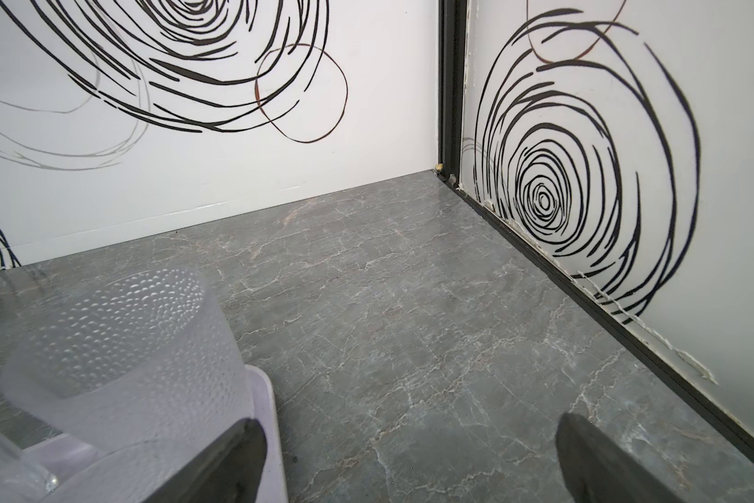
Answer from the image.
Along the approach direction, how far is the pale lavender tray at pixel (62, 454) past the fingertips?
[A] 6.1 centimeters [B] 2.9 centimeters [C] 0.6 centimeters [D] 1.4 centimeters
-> A
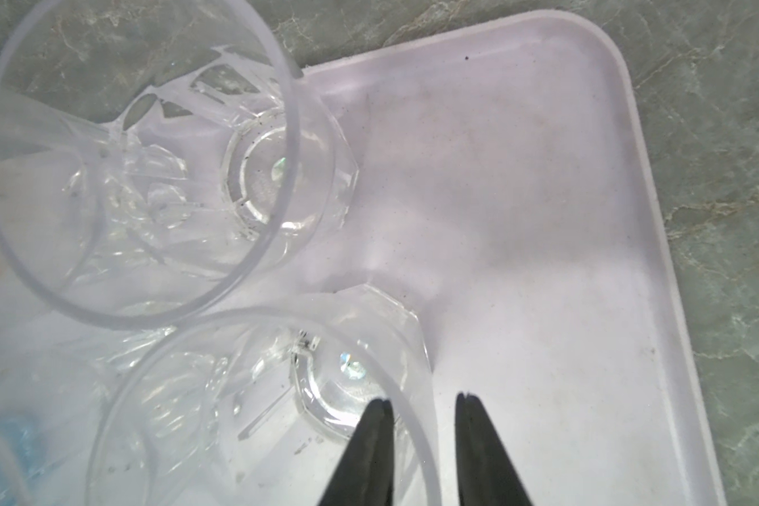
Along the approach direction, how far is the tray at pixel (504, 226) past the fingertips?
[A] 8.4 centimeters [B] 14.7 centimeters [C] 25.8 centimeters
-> A
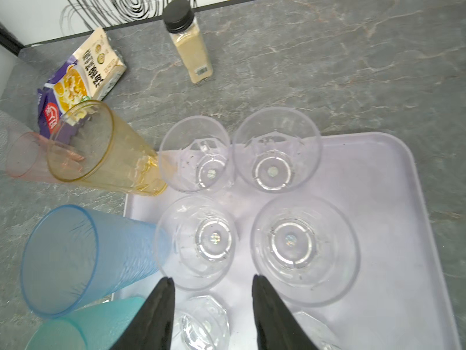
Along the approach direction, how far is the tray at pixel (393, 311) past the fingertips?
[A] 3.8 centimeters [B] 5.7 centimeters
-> B
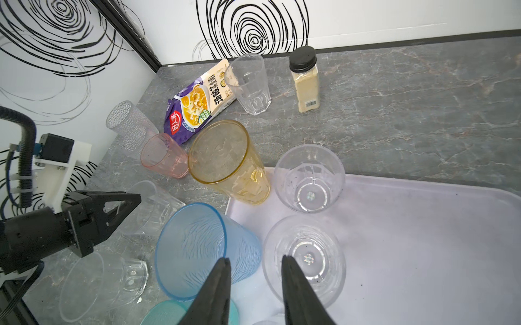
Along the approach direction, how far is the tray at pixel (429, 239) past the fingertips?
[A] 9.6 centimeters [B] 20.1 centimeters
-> A
